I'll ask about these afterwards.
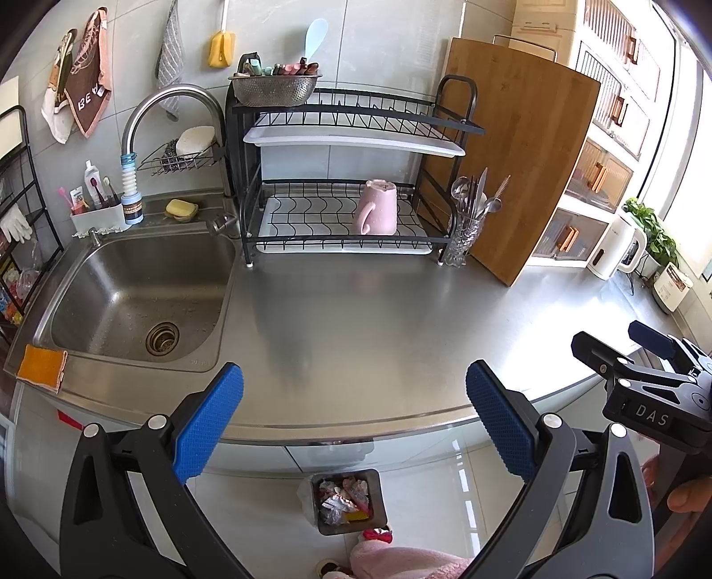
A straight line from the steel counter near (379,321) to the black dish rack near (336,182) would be 38.9 cm long.
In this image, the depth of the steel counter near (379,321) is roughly 45.5 cm.
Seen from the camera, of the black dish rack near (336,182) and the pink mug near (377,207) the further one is the black dish rack.
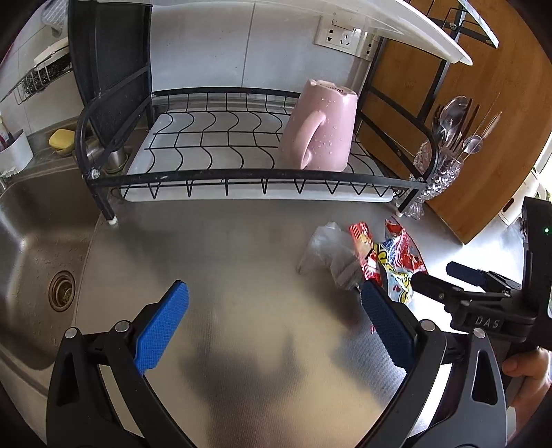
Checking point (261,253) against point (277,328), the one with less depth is point (277,328).
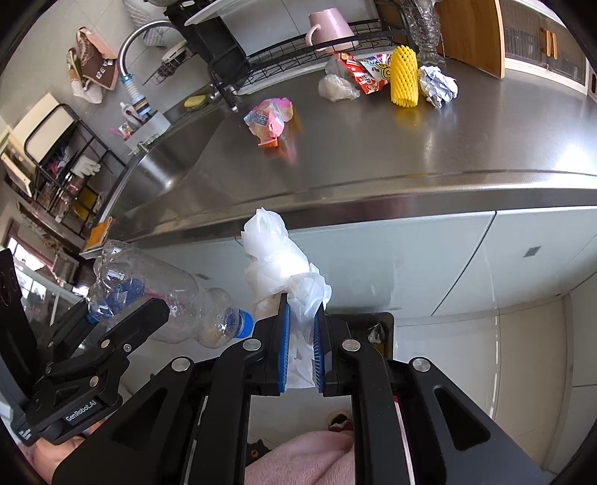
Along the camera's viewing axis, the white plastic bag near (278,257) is 12.2 cm out.
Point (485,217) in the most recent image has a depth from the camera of 20.9 cm.
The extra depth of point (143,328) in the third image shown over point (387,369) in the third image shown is 4.2 cm.
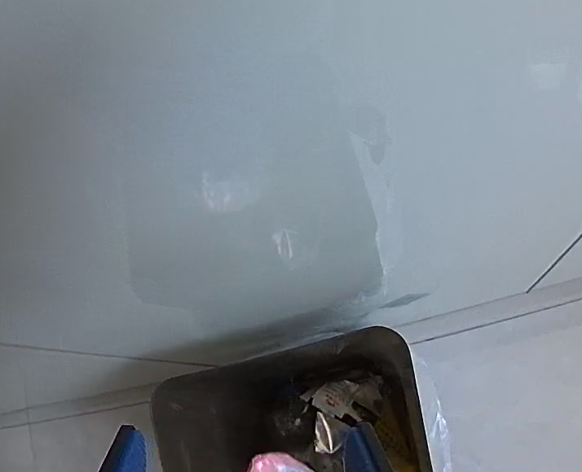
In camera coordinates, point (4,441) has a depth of 78.0 cm.
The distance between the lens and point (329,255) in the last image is 24.7 cm.
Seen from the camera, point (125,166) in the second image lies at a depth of 26.4 cm.
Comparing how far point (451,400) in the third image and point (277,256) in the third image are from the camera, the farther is point (277,256) in the third image.
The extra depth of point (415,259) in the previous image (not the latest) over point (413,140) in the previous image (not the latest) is 12.7 cm.
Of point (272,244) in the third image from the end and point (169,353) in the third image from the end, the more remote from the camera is point (272,244) in the third image from the end.
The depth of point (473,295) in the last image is 47.3 cm.
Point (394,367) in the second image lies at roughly 15.2 cm from the camera.
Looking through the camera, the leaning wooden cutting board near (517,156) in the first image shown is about 42.8 cm away.
